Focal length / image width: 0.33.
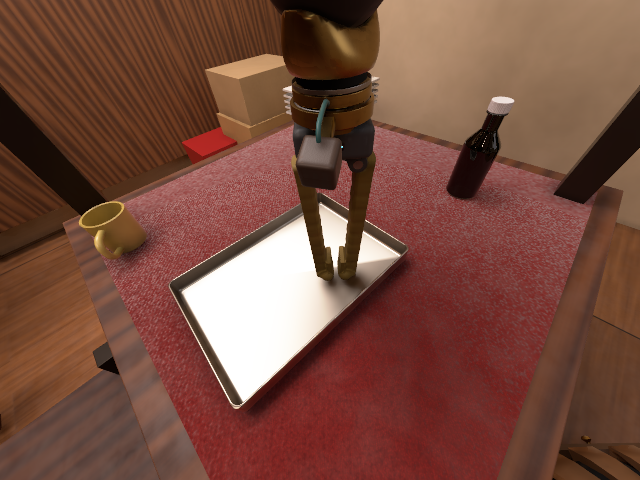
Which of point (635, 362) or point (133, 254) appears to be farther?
point (635, 362)

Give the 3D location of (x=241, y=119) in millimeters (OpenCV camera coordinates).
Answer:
(-517, -794, 1550)

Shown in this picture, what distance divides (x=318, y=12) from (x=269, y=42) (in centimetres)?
239.3

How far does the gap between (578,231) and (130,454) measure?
929 millimetres

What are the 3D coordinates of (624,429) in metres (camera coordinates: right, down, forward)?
(1.037, 0.645, 0.801)

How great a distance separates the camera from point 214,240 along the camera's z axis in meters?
0.459

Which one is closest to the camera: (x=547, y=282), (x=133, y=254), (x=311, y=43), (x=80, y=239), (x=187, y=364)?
(x=311, y=43)

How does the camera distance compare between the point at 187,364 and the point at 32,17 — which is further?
the point at 32,17

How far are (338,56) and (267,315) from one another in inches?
12.33

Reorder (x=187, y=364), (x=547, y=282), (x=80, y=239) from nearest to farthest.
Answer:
1. (x=187, y=364)
2. (x=547, y=282)
3. (x=80, y=239)

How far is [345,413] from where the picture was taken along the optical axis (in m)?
0.265

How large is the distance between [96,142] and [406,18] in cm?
217.4

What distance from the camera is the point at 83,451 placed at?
0.459 meters

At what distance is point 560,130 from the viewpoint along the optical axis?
4.462ft

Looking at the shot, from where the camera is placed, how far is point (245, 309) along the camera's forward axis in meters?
0.354

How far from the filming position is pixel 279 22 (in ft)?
6.323

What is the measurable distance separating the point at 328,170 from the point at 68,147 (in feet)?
6.758

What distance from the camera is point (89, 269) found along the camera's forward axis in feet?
1.407

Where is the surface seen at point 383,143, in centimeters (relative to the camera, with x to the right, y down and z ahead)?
(18.3, -27.8, 67.8)

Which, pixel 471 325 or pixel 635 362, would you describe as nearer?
pixel 471 325

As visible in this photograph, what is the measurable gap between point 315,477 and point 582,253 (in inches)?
20.05

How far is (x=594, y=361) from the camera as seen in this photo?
3.084 feet

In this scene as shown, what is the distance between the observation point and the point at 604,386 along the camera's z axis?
884 mm
